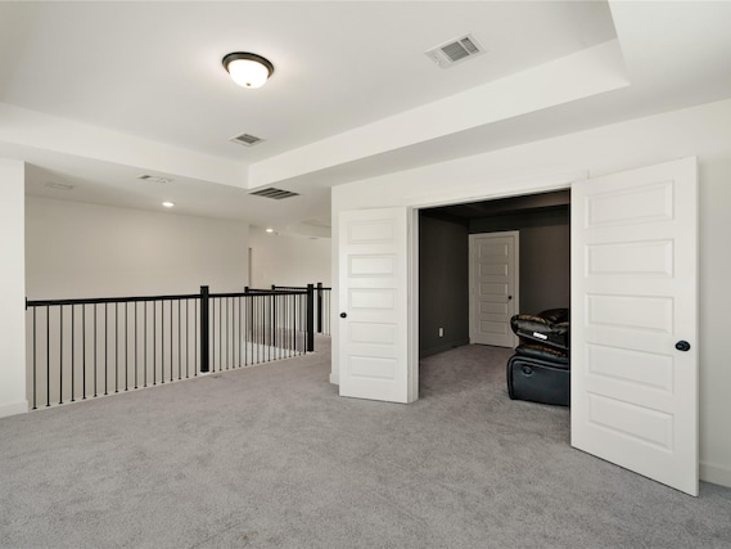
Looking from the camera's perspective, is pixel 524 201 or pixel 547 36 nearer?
pixel 547 36

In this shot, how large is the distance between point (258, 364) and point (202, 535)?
12.5ft

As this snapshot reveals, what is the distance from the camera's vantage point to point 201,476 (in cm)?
252

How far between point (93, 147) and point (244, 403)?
2.89m

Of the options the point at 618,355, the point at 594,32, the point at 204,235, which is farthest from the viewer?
the point at 204,235

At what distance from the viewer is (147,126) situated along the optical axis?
3.67m

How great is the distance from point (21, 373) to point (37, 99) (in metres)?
2.54

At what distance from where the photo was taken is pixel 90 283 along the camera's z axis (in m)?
6.23

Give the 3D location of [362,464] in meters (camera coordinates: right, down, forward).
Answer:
(-0.02, 1.32, 2.69)

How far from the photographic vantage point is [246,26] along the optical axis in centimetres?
222

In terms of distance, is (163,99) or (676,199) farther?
(163,99)

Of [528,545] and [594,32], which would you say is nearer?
[528,545]

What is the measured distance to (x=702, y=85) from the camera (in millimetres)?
2316

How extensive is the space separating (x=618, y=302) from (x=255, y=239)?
987 centimetres

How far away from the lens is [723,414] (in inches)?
97.9

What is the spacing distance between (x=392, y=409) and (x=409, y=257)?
5.02 feet

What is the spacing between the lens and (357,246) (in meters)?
4.25

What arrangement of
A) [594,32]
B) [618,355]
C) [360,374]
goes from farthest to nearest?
1. [360,374]
2. [618,355]
3. [594,32]

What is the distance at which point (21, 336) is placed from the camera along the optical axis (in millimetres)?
3735

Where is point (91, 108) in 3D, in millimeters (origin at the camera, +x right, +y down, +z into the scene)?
(-2326, -1408, 3267)

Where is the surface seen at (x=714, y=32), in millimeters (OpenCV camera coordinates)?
(1652, -1142, 1844)

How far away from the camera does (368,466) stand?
105 inches

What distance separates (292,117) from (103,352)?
5.26 m
